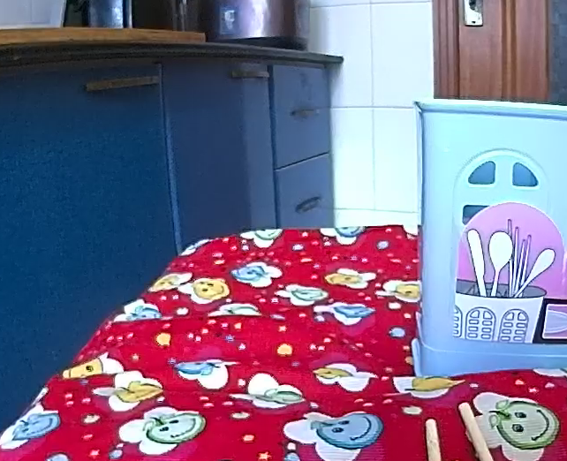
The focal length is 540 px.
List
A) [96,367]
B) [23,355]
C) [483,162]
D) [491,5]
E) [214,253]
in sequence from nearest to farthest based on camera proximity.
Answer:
[483,162], [96,367], [214,253], [23,355], [491,5]

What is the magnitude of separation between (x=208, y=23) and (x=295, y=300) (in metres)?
1.05

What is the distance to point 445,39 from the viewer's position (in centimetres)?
135.2

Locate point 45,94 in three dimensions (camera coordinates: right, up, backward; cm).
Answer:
(-28.3, 17.0, -59.7)

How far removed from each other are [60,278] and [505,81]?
1.18 m

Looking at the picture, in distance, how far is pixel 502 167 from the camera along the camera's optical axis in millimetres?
226

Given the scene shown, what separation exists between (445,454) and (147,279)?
2.219 feet

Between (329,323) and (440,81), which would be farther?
(440,81)

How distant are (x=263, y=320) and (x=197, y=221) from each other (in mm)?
618

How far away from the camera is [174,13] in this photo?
1078mm

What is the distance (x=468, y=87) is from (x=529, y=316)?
4.130 ft

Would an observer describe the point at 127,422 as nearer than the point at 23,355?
Yes

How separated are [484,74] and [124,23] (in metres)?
0.90

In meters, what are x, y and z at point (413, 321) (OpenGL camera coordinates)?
(0.082, -0.057, -0.336)

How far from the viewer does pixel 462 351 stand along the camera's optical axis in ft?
0.83

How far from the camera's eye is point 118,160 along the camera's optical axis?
2.418ft

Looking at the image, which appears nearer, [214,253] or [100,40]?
[214,253]

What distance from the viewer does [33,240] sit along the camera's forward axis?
60.0 cm

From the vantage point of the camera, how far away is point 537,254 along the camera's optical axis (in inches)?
9.03

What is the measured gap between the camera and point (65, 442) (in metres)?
0.22

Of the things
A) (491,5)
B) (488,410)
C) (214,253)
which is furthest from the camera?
(491,5)

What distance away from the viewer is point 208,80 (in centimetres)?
92.8

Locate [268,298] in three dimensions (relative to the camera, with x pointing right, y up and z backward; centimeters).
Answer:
(-1.1, -4.9, -39.3)
